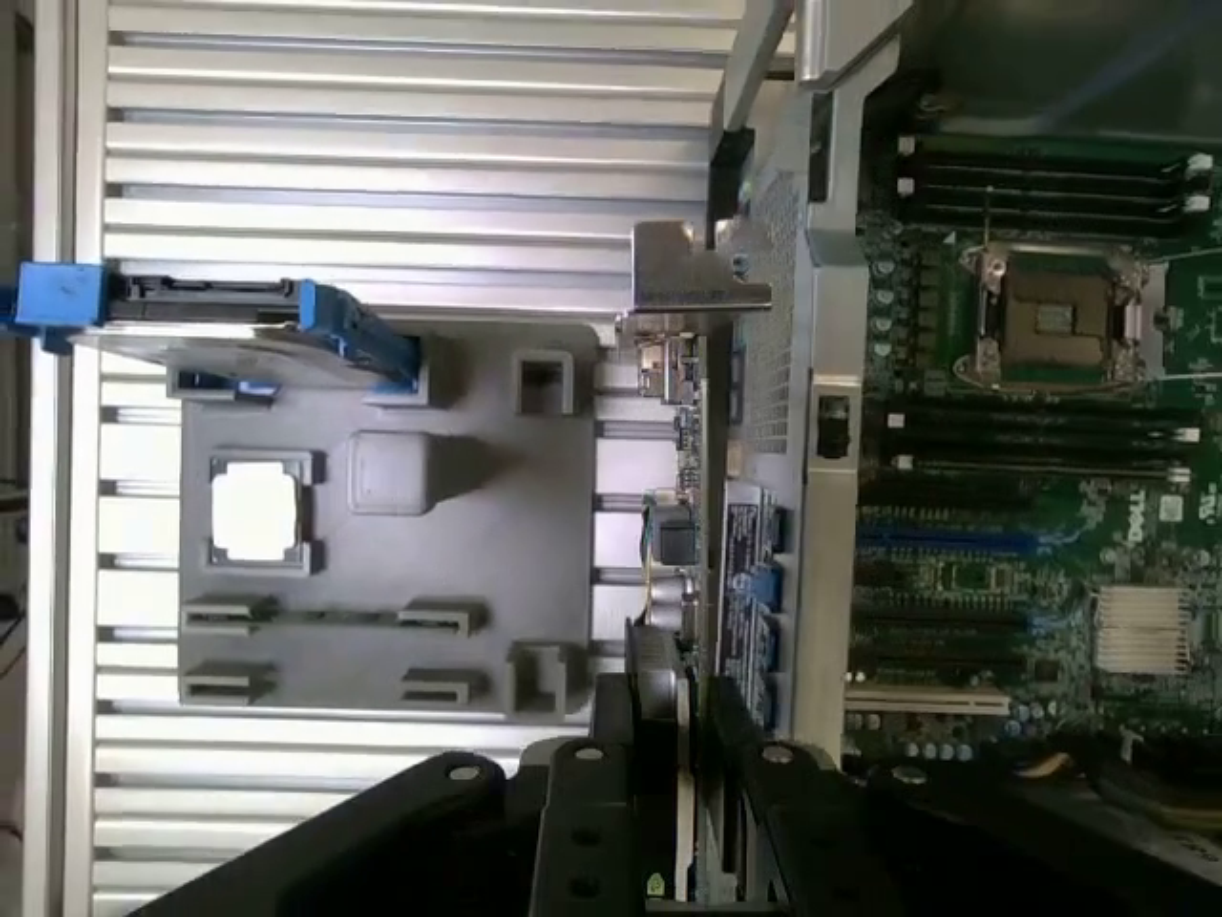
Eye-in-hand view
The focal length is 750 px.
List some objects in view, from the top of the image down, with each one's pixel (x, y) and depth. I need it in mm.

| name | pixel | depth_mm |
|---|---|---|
| green motherboard | [1039, 528] | 382 |
| silver heatsink | [1138, 629] | 378 |

